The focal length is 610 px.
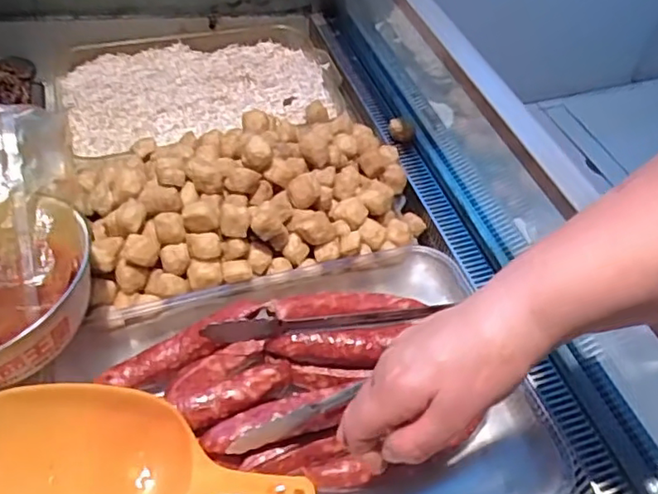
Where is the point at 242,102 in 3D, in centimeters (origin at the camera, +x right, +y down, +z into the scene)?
(-11.8, -19.7, 83.4)

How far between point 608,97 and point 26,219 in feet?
6.27

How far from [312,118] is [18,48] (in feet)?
1.35

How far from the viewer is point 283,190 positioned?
26.07 inches

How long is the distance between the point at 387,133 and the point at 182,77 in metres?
0.30

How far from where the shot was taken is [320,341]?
1.919 feet

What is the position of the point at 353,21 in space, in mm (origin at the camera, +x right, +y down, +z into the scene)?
(37, -341, 926)

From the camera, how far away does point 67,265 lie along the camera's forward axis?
1.775 feet

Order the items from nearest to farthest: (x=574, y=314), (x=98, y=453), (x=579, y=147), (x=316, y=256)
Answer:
1. (x=574, y=314)
2. (x=98, y=453)
3. (x=316, y=256)
4. (x=579, y=147)

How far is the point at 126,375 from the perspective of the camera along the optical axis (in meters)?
0.57

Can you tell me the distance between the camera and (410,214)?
712mm

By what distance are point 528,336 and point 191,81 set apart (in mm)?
641

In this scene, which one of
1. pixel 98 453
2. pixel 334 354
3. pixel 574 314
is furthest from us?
pixel 334 354

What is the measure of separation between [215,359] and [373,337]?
0.15 m

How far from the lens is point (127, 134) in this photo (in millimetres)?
788

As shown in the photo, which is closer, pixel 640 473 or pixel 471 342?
pixel 471 342

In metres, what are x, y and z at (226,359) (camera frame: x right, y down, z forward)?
(-0.099, 0.109, 0.593)

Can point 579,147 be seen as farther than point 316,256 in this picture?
Yes

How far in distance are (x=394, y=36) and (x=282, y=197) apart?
397 millimetres

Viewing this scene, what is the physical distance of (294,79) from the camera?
881mm

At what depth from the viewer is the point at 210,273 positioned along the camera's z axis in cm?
60.3

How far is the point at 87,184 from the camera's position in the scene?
2.159ft

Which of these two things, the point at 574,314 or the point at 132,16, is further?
the point at 132,16
